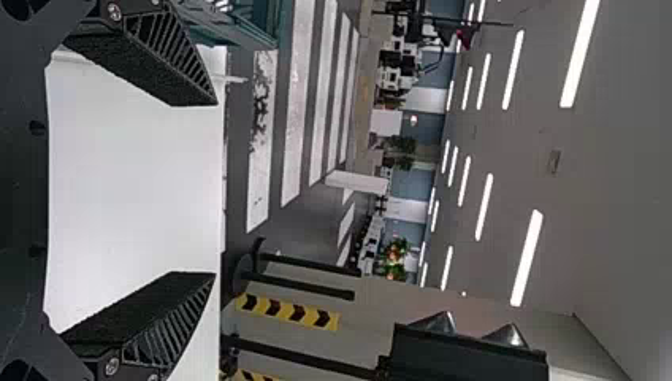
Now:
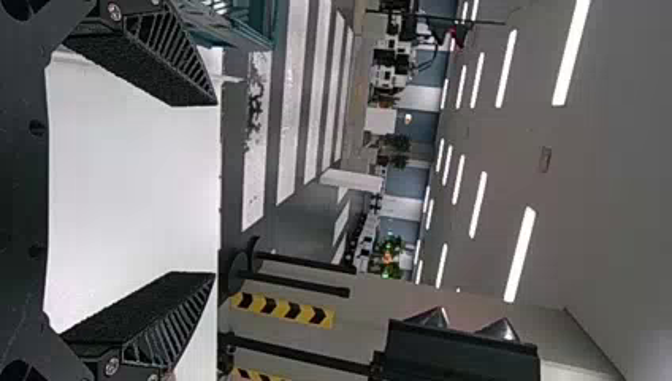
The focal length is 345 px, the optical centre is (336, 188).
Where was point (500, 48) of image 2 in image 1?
[506, 49]
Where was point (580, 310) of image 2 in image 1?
[589, 315]
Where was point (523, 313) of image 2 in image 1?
[530, 318]
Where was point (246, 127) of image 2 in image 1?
[251, 129]
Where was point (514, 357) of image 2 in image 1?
[521, 364]
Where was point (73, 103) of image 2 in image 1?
[71, 103]
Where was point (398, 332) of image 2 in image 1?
[404, 337]
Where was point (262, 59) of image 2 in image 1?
[268, 61]
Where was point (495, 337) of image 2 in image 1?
[502, 343]
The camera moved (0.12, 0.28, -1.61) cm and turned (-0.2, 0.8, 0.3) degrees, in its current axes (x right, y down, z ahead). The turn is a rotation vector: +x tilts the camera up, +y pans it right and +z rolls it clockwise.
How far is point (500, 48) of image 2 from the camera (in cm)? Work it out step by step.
Same point in image 1: (506, 49)
Lens distortion: small
With the camera's turn undone = (506, 49) rotated by (0.2, -0.8, -0.3) degrees = (500, 48)
Parallax in x = 500 - 500 = 0 px, too small to triangulate
Estimated depth ≈ 645.8 cm
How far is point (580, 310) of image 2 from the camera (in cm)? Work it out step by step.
Same point in image 1: (589, 315)
Lens distortion: small
With the camera's turn undone = (589, 315) rotated by (0.2, -0.8, -0.3) degrees = (582, 311)
Parallax in x = 582 - 580 = 2 px, too small to triangulate
Estimated depth ≈ 271.4 cm
